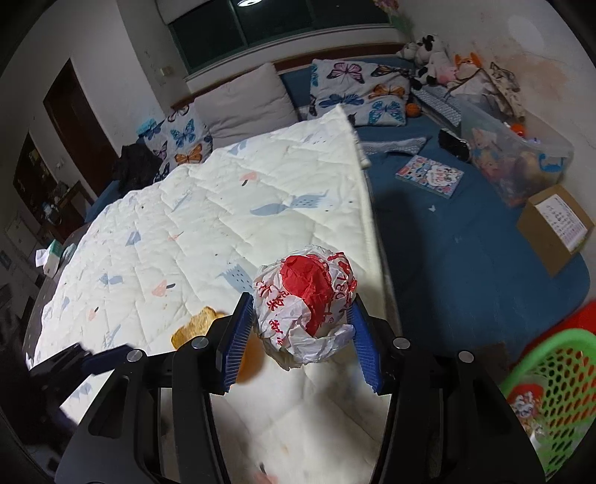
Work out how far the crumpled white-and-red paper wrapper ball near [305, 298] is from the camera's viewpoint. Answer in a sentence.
The camera sees the crumpled white-and-red paper wrapper ball near [305, 298] at a depth of 8.8 cm.

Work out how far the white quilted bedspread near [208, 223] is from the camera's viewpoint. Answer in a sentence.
The camera sees the white quilted bedspread near [208, 223] at a depth of 28.8 cm.

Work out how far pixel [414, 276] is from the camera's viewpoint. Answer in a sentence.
The camera sees pixel [414, 276] at a depth of 48.1 cm.

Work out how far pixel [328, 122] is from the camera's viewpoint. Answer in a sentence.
The camera sees pixel [328, 122] at a depth of 34.6 cm.

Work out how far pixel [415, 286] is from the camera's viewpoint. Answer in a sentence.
The camera sees pixel [415, 286] at a depth of 46.5 cm.

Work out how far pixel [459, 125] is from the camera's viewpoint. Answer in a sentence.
The camera sees pixel [459, 125] at a depth of 69.0 cm.

